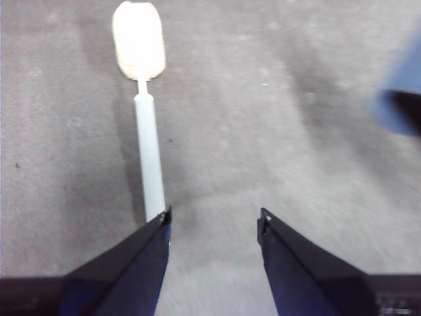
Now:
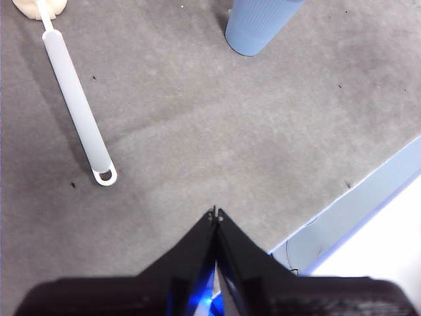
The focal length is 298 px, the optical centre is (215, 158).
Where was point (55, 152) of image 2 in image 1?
[118, 207]
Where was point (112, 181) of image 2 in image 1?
hidden
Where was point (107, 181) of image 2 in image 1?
hidden
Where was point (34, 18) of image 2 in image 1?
[131, 78]
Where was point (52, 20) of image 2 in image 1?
[147, 81]
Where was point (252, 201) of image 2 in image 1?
hidden
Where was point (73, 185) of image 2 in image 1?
hidden
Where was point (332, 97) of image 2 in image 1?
[407, 200]
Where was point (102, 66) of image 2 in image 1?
[179, 131]
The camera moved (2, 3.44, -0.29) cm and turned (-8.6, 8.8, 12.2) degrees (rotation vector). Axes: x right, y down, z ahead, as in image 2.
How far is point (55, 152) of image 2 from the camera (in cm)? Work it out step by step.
Match in image 1: (118, 207)
Lens distortion: small
With the camera's turn undone = (118, 207) rotated by (8.6, -8.8, -12.2) degrees = (76, 189)
Disparity in y = 189 - 152 = 37 px
Pixels from centre = 189 - 158 = 31 px
Depth = (focal length * move down - pixels from centre * move ahead) / disparity = (298 * 3.44 - 31 * (-0.29)) / 37 = (1025.12 - (-8.99)) / 37 = 1034.11 / 37 = 27.9 cm
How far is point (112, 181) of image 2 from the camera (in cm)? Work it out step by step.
Match in image 1: hidden, so can't triangulate
Depth by eye ~ 28.4 cm
